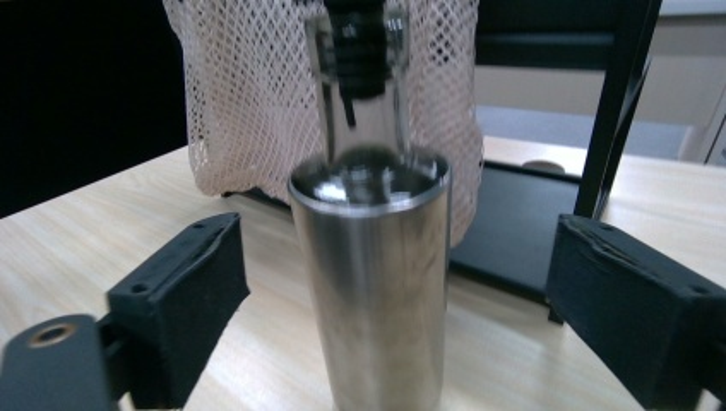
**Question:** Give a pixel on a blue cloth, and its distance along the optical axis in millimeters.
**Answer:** I don't see any blue cloth in this image.

**Question:** Between the surface at [456, 268] and the surface at [136, 26], what's closest to the camera?
**Answer:** the surface at [456, 268]

**Question:** Give me the depth of the dark base plate near [514, 226].
**Answer:** 382mm

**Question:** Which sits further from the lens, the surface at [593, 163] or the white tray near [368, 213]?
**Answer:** This image doesn't seem to have a white tray in it.

**Question:** need distance the surface at [625, 262] to the surface at [656, 343]
**Answer:** 15mm

**Question:** At which pixel can you see a bottle, and how far away, in millimeters?
**Answer:** [368, 283], 143mm

